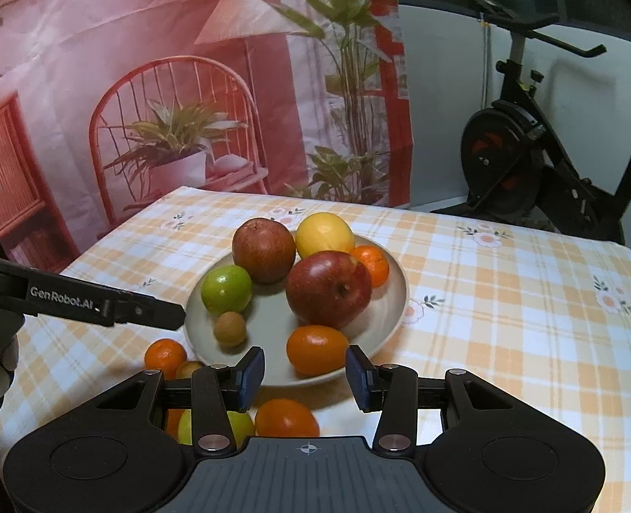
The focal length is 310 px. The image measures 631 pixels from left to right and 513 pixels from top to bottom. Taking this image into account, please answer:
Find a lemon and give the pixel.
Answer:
(324, 234)

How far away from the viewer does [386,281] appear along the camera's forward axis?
0.269 metres

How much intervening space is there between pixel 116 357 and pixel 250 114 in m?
0.625

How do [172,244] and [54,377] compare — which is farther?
[172,244]

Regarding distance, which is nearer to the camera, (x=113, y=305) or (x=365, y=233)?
(x=113, y=305)

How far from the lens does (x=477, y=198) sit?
49.27 inches

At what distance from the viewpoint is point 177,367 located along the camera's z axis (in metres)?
0.209

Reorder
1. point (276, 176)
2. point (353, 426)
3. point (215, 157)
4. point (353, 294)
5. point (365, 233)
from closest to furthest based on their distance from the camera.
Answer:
point (353, 426)
point (353, 294)
point (365, 233)
point (215, 157)
point (276, 176)

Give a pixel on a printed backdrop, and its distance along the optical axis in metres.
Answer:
(175, 96), 0.571 metres

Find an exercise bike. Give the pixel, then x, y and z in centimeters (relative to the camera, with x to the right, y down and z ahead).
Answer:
(537, 158), at (80.8, -37.5, 86.0)

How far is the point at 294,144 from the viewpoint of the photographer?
776mm

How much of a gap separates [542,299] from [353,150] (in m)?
0.722

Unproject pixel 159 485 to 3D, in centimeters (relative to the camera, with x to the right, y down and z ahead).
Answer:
(-2.7, 3.9, 3.7)

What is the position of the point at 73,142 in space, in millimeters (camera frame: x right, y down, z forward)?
(-531, -268, 489)

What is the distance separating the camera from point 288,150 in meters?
0.779

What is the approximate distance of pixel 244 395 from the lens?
92mm

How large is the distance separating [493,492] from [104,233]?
0.810 metres

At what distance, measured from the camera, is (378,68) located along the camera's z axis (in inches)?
30.07

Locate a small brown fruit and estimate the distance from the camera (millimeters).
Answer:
(231, 328), 229 millimeters

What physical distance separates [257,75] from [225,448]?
0.767m

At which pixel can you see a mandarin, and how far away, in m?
(165,357), 0.210 m

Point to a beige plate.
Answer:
(391, 306)

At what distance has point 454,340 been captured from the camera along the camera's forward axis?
8.64 inches
